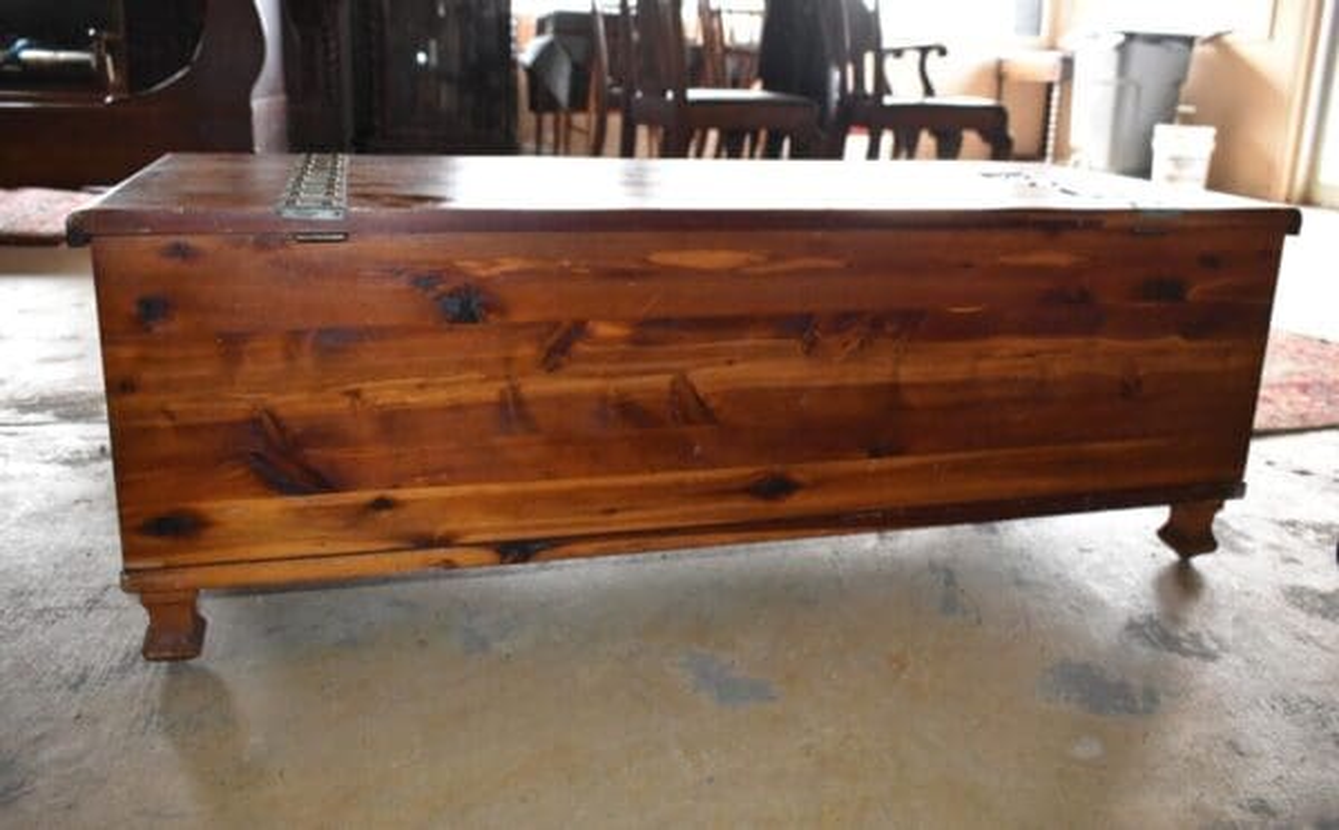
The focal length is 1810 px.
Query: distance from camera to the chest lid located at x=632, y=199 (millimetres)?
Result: 1963 millimetres
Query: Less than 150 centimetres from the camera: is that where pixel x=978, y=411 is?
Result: no
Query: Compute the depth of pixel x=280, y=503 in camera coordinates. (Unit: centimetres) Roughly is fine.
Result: 188 centimetres
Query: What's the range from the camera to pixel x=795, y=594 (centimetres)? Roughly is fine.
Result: 214 centimetres
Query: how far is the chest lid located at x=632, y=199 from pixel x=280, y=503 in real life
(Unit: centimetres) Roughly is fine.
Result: 49 centimetres
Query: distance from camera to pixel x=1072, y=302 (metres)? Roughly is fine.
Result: 2.10 metres
